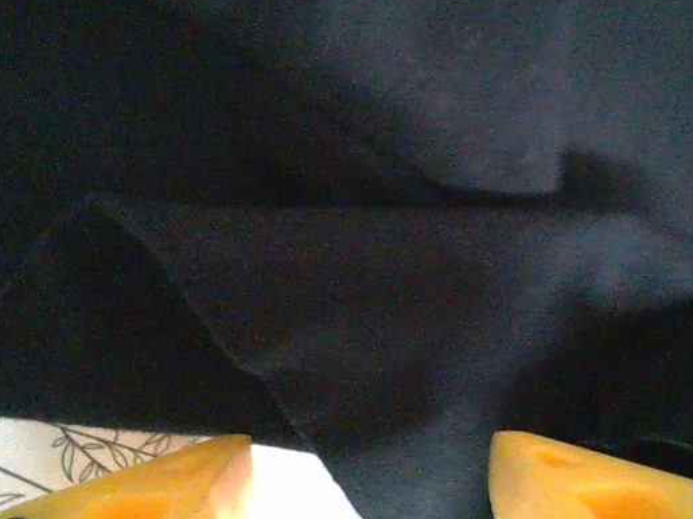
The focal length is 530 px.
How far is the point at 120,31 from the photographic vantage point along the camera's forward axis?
0.083 metres

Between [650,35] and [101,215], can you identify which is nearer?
[101,215]

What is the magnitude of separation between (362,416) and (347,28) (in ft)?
0.225

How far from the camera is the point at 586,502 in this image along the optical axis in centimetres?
6.7

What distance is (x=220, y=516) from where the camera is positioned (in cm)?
7.5

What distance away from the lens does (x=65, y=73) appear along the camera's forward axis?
8.1cm

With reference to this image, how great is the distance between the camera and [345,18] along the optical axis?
8.8 centimetres

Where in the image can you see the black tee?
[373, 344]

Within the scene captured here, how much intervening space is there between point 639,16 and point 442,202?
70 millimetres

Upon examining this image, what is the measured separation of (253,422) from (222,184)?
0.045 m

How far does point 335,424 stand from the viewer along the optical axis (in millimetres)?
95

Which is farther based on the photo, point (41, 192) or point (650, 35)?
point (650, 35)

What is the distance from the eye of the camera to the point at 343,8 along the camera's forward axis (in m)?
0.088

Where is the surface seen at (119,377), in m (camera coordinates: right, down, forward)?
(-0.039, 0.020, 0.090)

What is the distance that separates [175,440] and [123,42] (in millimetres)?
70

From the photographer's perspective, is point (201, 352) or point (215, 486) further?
point (201, 352)

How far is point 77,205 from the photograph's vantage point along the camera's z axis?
0.083m

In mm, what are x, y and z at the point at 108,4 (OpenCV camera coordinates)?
(-37, -39, 81)
